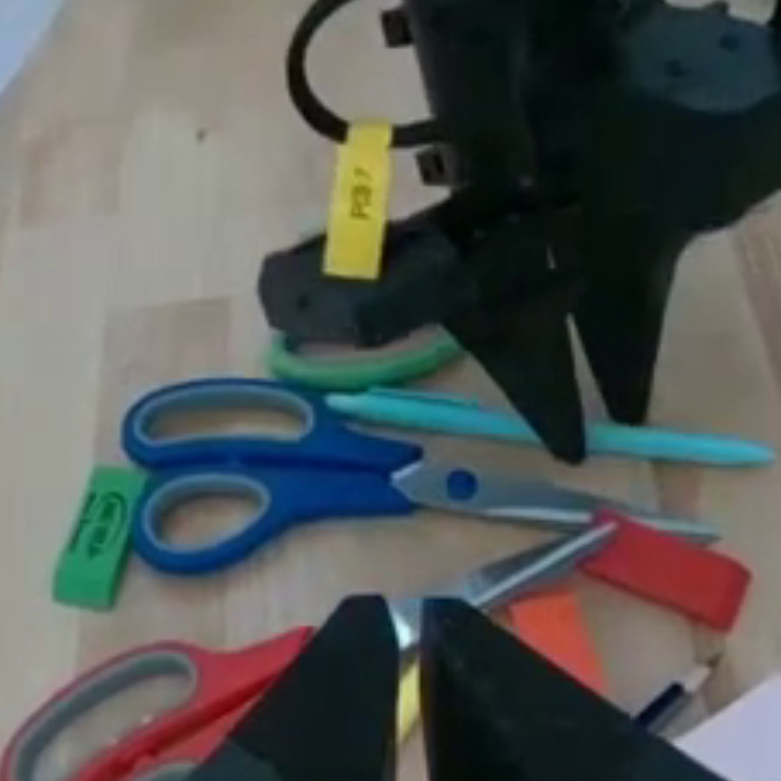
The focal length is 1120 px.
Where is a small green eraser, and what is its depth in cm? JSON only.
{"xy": [87, 569], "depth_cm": 36.0}
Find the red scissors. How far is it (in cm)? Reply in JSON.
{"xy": [142, 762], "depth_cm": 32.0}
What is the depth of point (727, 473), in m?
0.355
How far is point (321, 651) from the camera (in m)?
0.093
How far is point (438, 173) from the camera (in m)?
0.323
